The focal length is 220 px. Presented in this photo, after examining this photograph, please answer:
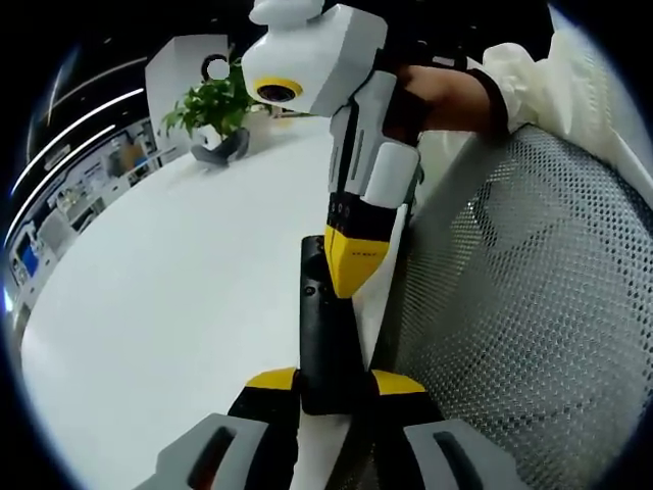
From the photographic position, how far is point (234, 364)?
131mm

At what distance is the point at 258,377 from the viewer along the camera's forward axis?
0.088m

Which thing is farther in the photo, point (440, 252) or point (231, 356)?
point (440, 252)

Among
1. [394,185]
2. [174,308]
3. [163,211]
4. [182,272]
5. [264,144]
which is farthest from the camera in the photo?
[264,144]

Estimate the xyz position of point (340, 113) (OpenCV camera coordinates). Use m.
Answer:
(0.002, -0.096, 0.117)

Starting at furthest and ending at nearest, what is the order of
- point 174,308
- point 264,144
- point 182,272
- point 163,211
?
point 264,144 → point 163,211 → point 182,272 → point 174,308

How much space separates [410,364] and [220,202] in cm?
35.5

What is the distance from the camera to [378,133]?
73 mm

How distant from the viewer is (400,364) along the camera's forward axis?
131mm

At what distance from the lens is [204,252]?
0.225 metres

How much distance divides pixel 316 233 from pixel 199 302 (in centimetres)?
14.5

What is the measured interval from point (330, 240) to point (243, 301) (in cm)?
10.2

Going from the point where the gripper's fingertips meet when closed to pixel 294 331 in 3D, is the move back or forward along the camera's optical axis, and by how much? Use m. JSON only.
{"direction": "forward", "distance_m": 0.028}

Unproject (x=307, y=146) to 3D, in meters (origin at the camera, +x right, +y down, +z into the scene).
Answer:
(-0.082, -0.320, 0.538)

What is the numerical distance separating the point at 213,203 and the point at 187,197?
11.8cm

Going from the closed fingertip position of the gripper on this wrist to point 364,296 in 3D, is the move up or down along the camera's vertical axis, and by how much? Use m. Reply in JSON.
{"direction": "up", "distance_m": 0.022}

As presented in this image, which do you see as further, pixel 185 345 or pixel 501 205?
pixel 185 345

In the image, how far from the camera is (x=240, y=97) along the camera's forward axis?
1.391 ft

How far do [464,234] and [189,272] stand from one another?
0.275 m

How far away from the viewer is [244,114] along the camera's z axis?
18.44 inches

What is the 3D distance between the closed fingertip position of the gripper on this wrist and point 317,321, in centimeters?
1.9

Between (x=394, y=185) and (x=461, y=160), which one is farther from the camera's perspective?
(x=461, y=160)

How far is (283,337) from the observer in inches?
5.86

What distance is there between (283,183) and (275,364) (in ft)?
0.994

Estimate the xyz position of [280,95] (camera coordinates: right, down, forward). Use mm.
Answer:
(-35, -103, 102)

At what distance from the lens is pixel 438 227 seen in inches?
7.26

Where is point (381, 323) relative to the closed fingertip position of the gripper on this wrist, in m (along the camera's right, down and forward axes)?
(0.035, -0.006, 0.026)
